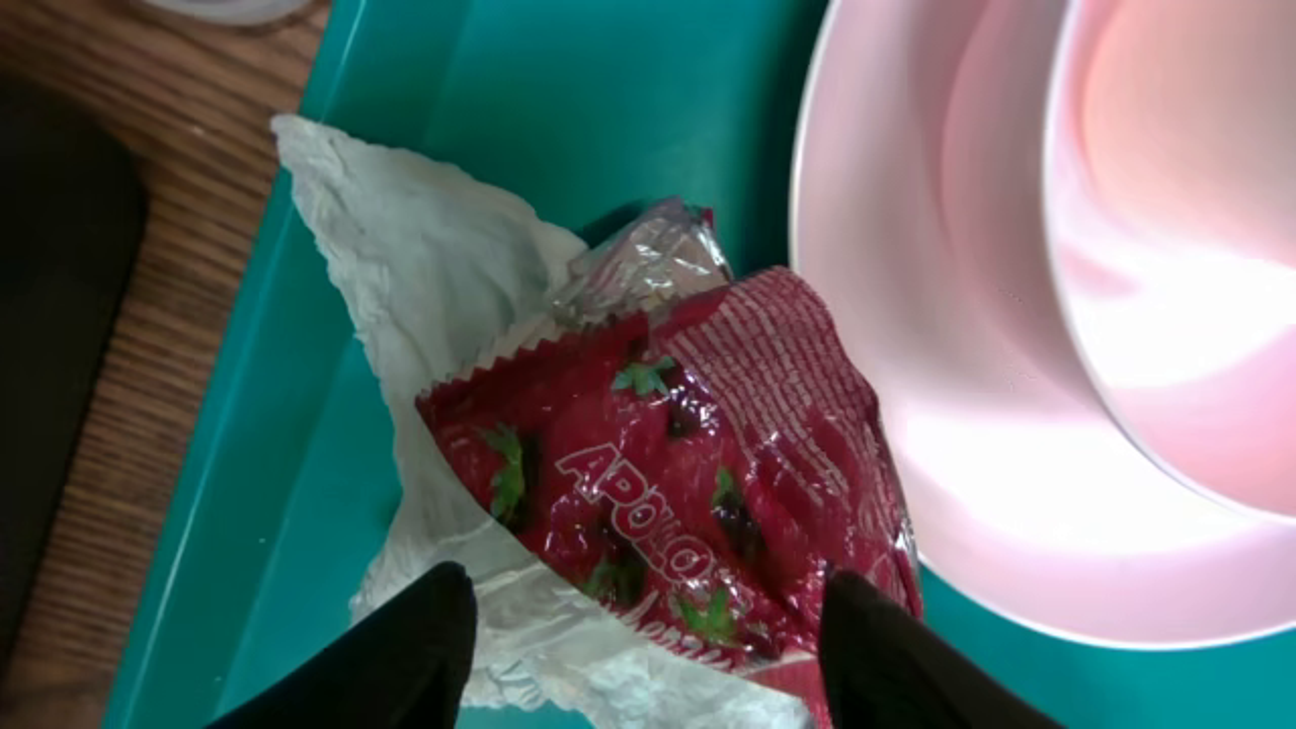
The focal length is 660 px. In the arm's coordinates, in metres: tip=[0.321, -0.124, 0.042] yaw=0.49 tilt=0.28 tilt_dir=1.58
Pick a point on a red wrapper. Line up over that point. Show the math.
Red wrapper: pixel (669, 446)
Spot straight below the gripper: (641, 593)
Gap right in the picture ≈ 0.004 m
Gap up in the picture ≈ 0.022 m
Picture right, in the arm's axes = (cos(yaw), sin(yaw)) = (cos(0.49), sin(0.49)) = (0.882, 0.471)
Picture up, in the arm's axes = (-sin(yaw), cos(yaw)) = (-0.471, 0.882)
Move = gap right × picture right + gap up × picture up = 0.004 × (0.882, 0.471) + 0.022 × (-0.471, 0.882) = (-0.007, 0.021) m
Goal = tip + move = (0.321, -0.124) + (-0.007, 0.021) = (0.314, -0.103) m
Distance to move = √((-0.007)² + 0.021²) = 0.022 m
Lined up to begin with (within 0.02 m)? 0.022 ≥ 0.02, so no
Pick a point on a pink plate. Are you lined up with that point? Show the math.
Pink plate: pixel (1064, 533)
Spot straight below the gripper: (641, 593)
Gap right in the picture ≈ 0.102 m
Gap up in the picture ≈ -0.015 m, ignoring height (the point only appears above the landing spot because of the viewpoint)
Picture right, in the arm's axes = (cos(yaw), sin(yaw)) = (cos(0.49), sin(0.49)) = (0.882, 0.471)
Picture up, in the arm's axes = (-sin(yaw), cos(yaw)) = (-0.471, 0.882)
Move = gap right × picture right + gap up × picture up = 0.102 × (0.882, 0.471) + (-0.015) × (-0.471, 0.882) = (0.097, 0.035) m
Goal = tip + move = (0.321, -0.124) + (0.097, 0.035) = (0.418, -0.089) m
Distance to move = √(0.097² + 0.035²) = 0.103 m
Lined up (within 0.02 m)? 0.103 ≥ 0.02, so no
